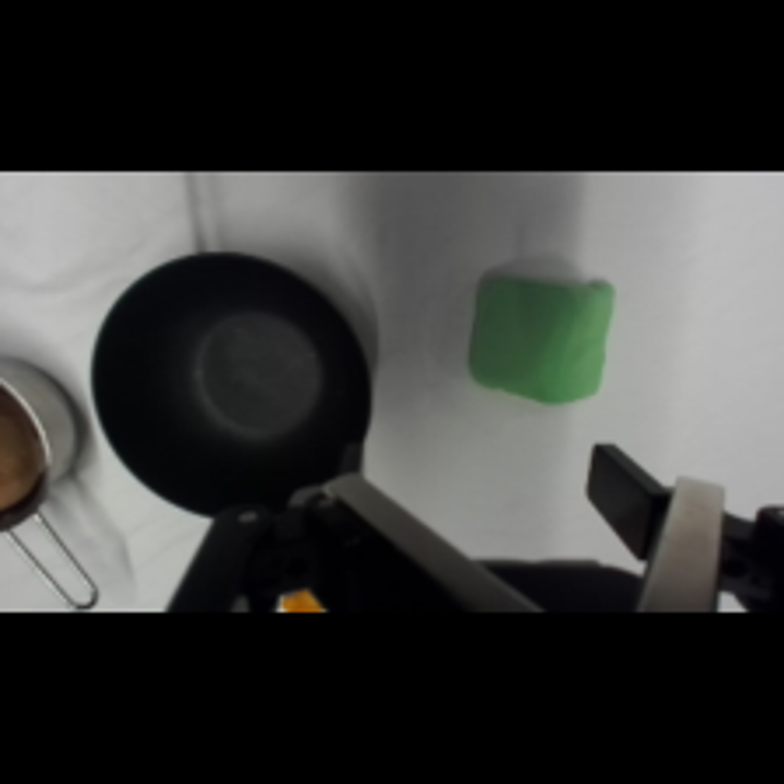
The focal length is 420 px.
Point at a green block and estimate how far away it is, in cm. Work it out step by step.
Pixel: (540, 337)
Edge pixels: (475, 336), (604, 345)
Apparent size = sqrt((604 - 475)^2 + (345 - 336)^2) = 129 px
Real size: about 8.8 cm
Distance = focal length * real size / apparent size = 420 * 8.8 / 129 = 28.7 cm
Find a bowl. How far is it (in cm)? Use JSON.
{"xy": [232, 383], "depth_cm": 32.1}
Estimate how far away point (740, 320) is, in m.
0.317
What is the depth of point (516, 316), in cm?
28.5
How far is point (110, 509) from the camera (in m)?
0.350
